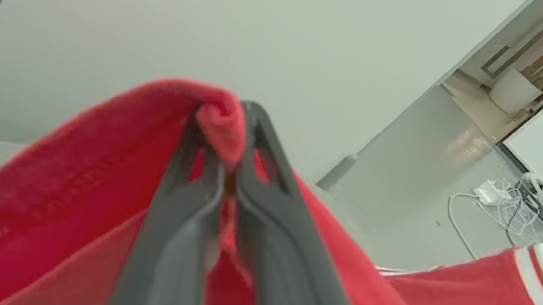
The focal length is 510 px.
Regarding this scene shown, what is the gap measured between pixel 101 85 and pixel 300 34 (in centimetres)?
34.5

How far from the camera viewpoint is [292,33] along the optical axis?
85.6 cm

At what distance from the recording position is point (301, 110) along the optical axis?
1046 millimetres

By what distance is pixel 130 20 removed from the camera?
0.674m

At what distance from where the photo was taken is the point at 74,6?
0.615 metres

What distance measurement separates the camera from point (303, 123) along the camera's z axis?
1.080 m

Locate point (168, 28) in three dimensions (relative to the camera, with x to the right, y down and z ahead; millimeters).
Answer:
(-149, -180, 716)

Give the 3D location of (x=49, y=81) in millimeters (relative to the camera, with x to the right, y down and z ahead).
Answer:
(-314, -99, 688)

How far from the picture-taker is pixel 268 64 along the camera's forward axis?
88.7cm

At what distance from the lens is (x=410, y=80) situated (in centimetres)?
116.8

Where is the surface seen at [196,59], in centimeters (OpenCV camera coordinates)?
(-11.8, -14.8, 79.1)

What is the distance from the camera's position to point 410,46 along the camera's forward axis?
1.061 m

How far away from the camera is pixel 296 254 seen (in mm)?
75
